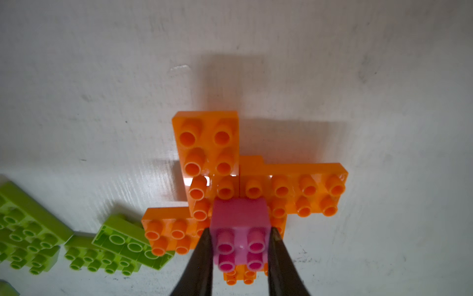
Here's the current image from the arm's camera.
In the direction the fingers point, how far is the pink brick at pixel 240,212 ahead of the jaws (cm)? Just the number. 0.5
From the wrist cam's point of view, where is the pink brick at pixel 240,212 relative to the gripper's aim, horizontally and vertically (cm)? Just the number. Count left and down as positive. [0.0, -1.4]
